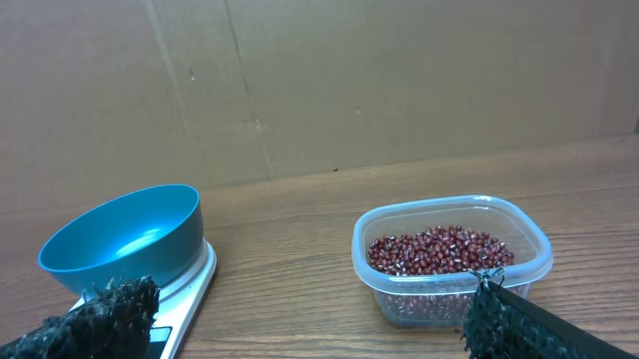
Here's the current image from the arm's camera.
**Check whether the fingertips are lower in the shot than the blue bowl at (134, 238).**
Yep.

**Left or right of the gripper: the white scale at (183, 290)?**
Left.

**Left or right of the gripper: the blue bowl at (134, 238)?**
Left.

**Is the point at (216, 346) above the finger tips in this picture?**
Nope.

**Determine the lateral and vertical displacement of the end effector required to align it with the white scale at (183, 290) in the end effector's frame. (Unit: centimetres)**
Left: 15.0 cm, down: 19.2 cm.

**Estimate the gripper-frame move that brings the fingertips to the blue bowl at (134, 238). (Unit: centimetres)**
Left: 24.7 cm, down: 18.3 cm, forward: 28.6 cm.

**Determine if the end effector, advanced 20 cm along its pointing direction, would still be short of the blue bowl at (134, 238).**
Yep.

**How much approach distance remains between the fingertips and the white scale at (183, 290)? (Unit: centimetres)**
20.2 cm.

